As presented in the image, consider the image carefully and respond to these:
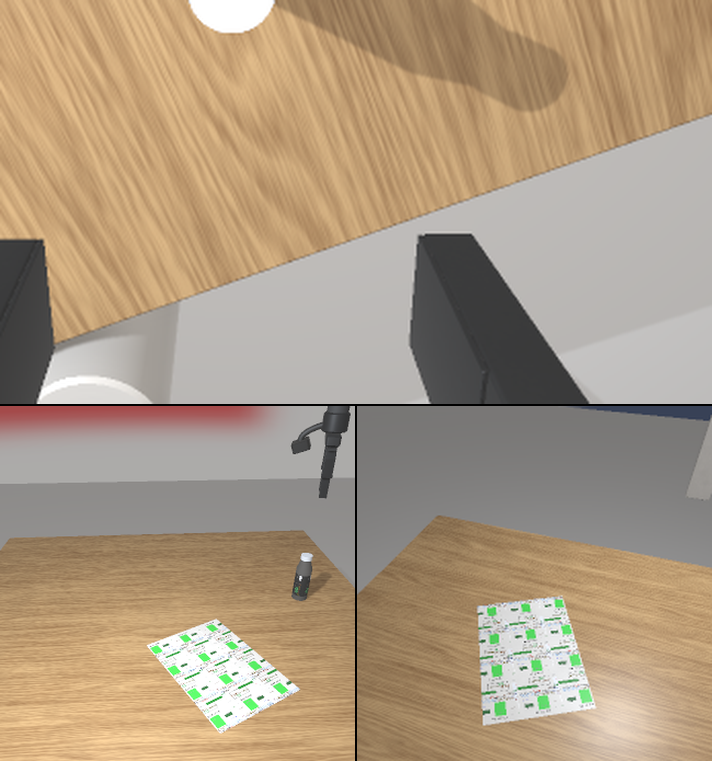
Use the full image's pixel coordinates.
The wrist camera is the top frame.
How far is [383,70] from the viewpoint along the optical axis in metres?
0.43

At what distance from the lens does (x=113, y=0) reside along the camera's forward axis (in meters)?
0.39

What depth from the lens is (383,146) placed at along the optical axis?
447mm

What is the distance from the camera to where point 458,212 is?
1.43m

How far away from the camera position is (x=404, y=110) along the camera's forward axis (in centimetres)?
43.9

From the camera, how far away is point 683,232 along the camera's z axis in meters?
1.51
